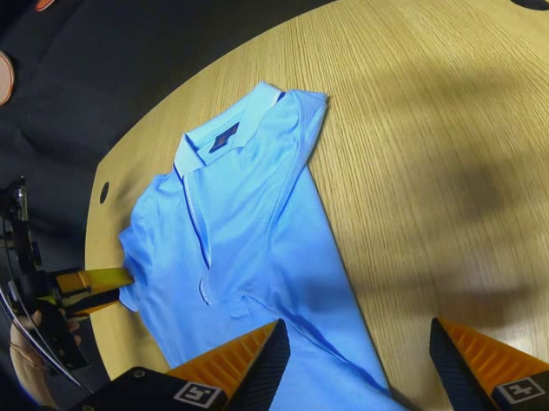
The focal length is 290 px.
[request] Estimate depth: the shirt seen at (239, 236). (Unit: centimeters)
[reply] approximately 23.5 centimeters
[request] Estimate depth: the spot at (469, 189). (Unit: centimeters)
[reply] approximately 14.2 centimeters
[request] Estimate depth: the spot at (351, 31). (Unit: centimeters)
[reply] approximately 25.7 centimeters
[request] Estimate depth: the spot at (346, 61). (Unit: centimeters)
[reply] approximately 24.2 centimeters
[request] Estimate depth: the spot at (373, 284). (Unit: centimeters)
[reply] approximately 16.4 centimeters
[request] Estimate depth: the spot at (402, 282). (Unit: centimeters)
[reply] approximately 15.2 centimeters
